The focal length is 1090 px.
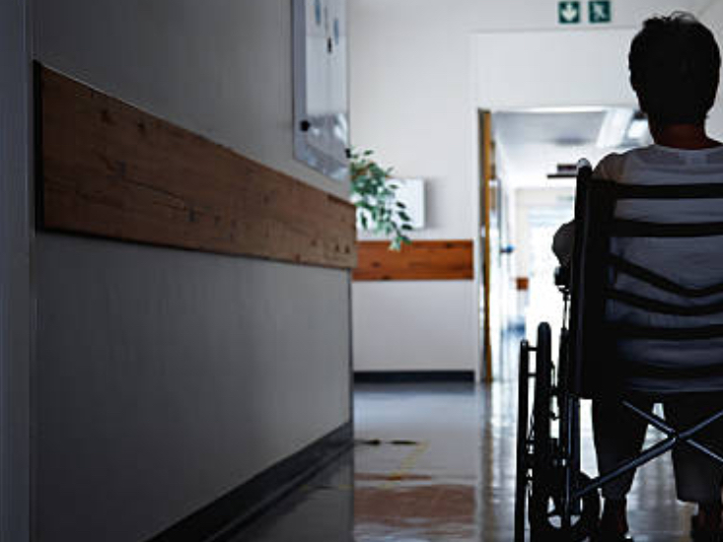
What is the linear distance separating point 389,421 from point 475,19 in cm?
361

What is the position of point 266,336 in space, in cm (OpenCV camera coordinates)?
(-29, 20, 341)

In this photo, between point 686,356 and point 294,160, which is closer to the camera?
point 686,356

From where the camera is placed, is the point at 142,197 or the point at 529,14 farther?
the point at 529,14

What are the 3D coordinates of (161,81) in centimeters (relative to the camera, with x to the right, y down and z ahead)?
(-45, -43, 255)

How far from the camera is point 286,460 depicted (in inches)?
141

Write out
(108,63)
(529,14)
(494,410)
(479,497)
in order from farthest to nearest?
1. (529,14)
2. (494,410)
3. (479,497)
4. (108,63)

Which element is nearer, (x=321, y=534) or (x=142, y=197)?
(x=142, y=197)

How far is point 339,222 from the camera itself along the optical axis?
4507mm

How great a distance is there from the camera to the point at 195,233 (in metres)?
2.70

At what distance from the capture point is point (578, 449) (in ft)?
6.92

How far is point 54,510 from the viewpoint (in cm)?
196

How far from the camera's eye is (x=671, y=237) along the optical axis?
79.8 inches

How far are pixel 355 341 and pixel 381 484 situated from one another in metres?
4.43

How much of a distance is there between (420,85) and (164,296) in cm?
572

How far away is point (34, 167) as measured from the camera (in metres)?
1.88

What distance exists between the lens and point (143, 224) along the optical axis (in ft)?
7.73

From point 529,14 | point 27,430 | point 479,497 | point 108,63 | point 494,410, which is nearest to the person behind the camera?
point 27,430

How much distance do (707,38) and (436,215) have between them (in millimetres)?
5753

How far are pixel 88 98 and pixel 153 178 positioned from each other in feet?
1.15

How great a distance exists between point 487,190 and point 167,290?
230 inches

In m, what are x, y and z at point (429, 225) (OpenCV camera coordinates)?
(0.50, -0.34, 8.01)

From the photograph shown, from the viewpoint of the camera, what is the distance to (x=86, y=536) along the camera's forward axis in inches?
82.3
